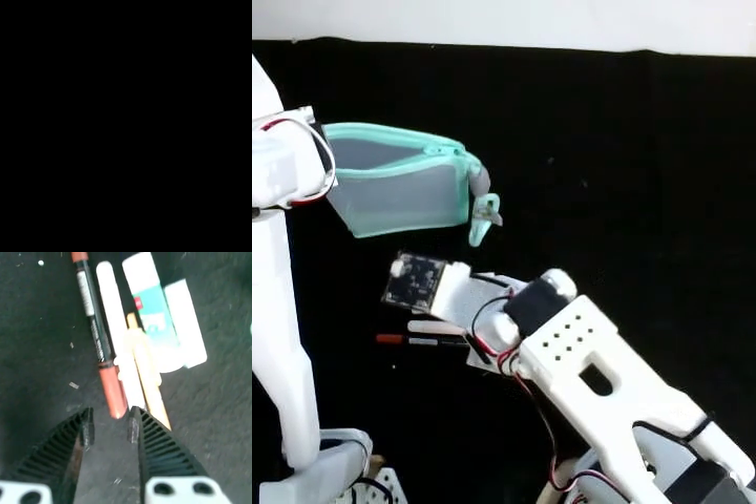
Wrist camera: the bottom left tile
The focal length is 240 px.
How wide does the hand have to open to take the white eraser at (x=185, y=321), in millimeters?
Around 18 millimeters.

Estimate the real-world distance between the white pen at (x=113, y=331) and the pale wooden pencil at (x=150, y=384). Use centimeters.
Around 4.9 centimeters.

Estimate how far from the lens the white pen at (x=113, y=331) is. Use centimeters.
Around 17.3 centimeters.

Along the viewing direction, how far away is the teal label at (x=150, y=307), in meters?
Around 0.169 meters.

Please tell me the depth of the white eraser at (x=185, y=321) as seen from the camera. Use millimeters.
Around 177 millimeters.

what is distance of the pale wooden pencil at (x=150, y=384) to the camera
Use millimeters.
Around 183 millimeters.

